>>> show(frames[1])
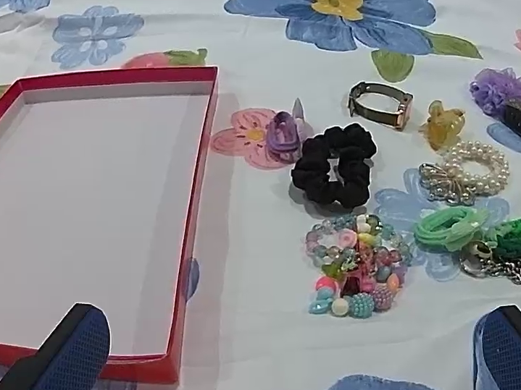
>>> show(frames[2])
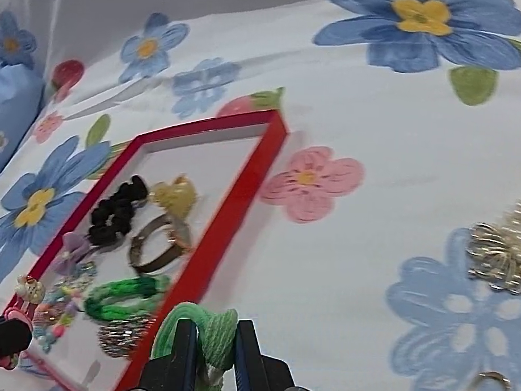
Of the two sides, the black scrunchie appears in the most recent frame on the left.
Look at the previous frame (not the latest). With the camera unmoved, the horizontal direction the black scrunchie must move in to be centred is left.
